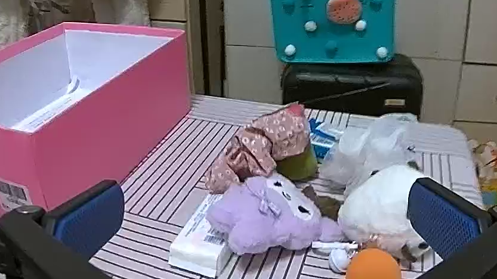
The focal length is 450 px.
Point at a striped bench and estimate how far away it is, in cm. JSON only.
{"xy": [164, 183], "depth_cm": 43.8}
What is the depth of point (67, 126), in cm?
34.2
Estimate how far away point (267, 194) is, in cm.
35.2
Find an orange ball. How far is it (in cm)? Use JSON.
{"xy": [373, 275], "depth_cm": 28.5}
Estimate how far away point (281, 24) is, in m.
1.088
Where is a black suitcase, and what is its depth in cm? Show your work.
Location: (352, 87)
Opposite edges: (280, 83), (423, 85)
Size in the image = √((423 − 280)² + (85 − 83)²) = 143 px
True size ≈ 35.2 cm
Depth = focal length × true size / size in the image = 450 × 35.2 / 143 = 110.8 cm
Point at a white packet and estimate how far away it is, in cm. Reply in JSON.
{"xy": [200, 236], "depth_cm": 33.5}
